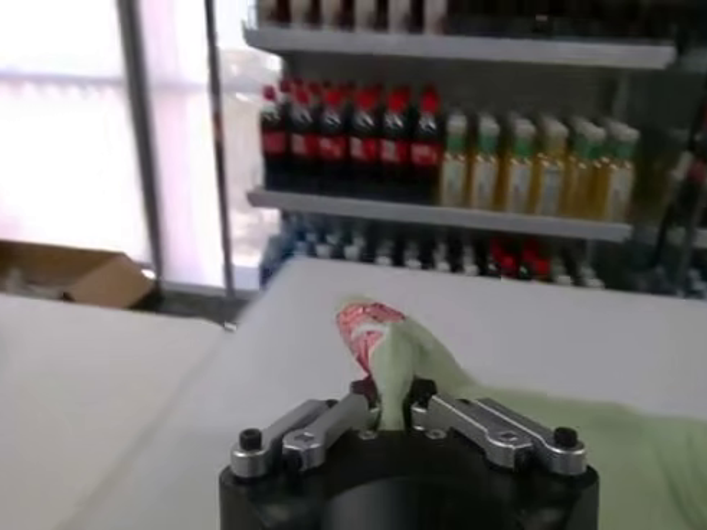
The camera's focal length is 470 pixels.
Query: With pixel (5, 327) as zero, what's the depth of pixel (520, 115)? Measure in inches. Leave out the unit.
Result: 26.7
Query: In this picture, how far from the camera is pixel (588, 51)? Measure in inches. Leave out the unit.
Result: 36.1
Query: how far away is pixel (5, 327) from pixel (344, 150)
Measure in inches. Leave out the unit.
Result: 30.9
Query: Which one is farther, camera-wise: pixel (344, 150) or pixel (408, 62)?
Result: pixel (408, 62)
